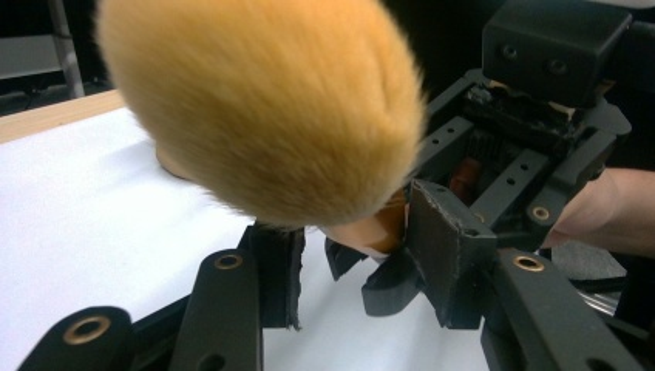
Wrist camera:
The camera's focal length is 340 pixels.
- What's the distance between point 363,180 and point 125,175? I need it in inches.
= 12.4
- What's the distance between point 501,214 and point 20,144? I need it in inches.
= 16.3
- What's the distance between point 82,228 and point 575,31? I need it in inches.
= 12.5
